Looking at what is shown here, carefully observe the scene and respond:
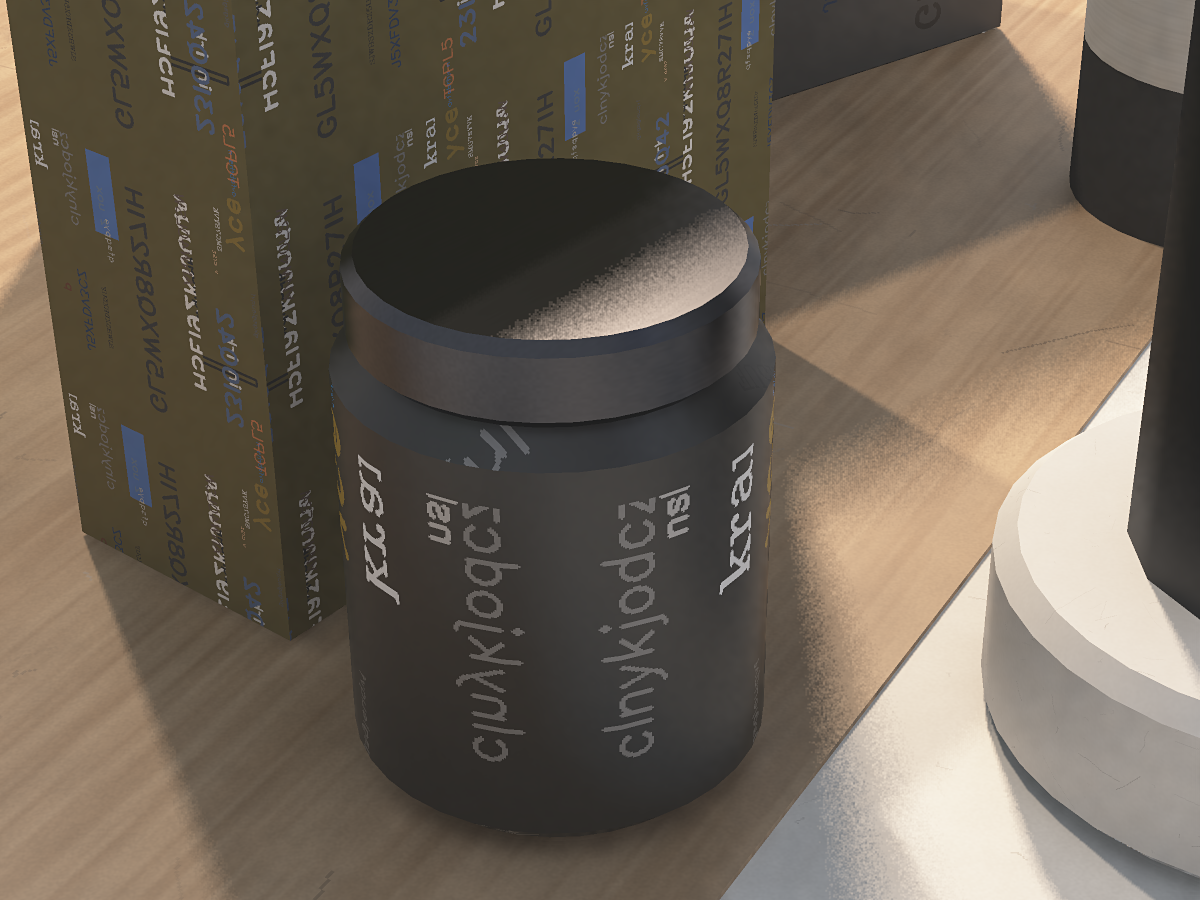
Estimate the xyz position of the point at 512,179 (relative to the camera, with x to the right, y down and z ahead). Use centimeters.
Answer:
(-1.4, -4.5, 40.3)

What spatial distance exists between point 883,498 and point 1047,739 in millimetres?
97

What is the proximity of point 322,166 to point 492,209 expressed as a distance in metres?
0.04

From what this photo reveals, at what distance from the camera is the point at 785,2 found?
2.132 ft

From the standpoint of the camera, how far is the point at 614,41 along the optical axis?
472mm

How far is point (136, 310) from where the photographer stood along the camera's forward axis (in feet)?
1.45

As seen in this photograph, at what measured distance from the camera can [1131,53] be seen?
0.57 metres

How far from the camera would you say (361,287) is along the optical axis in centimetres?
37.2

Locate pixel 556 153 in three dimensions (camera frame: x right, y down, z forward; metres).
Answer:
(-0.008, -0.057, 0.469)

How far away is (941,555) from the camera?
47.8 centimetres

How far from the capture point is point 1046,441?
0.51 meters

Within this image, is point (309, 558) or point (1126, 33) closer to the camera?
point (309, 558)

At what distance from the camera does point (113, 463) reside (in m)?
0.47

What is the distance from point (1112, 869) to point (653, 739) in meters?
0.08

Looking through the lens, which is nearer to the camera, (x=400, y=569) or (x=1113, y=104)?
(x=400, y=569)

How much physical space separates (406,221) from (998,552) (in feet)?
0.39

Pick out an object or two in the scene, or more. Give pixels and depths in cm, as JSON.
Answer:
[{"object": "jar", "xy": [554, 491], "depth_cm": 36.5}]

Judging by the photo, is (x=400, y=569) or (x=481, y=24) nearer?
(x=400, y=569)
